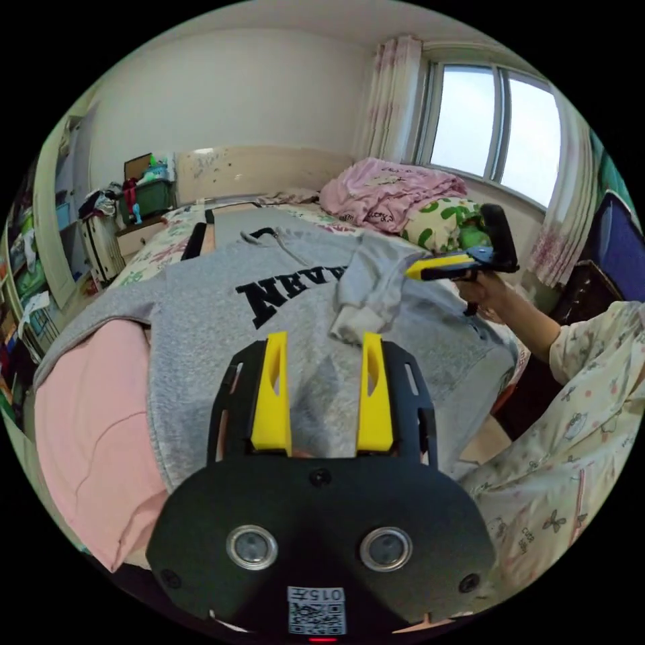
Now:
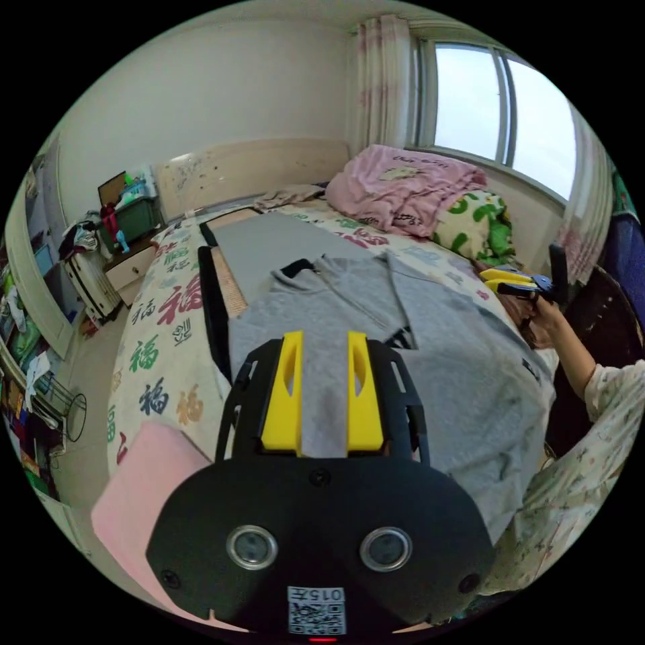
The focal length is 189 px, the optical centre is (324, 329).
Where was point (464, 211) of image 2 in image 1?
[433, 210]
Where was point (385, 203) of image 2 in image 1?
[361, 202]
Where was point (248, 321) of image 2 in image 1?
[210, 257]
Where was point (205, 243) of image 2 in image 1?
[204, 221]
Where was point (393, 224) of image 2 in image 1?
[366, 220]
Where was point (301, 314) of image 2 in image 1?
[249, 255]
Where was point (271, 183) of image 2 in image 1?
[277, 185]
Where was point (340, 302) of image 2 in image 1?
[283, 252]
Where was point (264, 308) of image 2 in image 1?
[225, 251]
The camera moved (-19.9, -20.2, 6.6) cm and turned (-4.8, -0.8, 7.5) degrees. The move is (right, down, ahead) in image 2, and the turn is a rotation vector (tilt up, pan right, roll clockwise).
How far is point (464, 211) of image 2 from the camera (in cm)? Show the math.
Same point in image 1: (433, 210)
Lens distortion: too large to triangulate
Depth ~ 71.8 cm
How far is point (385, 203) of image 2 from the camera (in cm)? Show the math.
Same point in image 1: (361, 202)
Lens distortion: too large to triangulate
Depth ~ 87.8 cm
